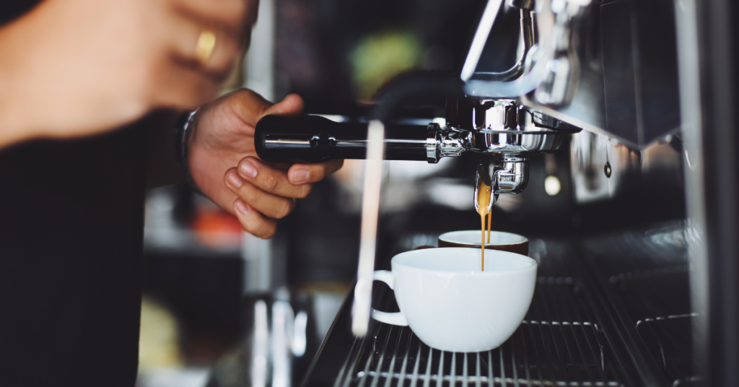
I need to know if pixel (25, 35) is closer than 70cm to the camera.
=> yes
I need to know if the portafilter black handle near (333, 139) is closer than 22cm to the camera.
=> no
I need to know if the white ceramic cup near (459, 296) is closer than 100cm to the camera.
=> yes
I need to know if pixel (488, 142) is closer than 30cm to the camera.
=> no
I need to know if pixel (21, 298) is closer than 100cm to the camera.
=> yes
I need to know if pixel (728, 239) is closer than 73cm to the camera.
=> yes
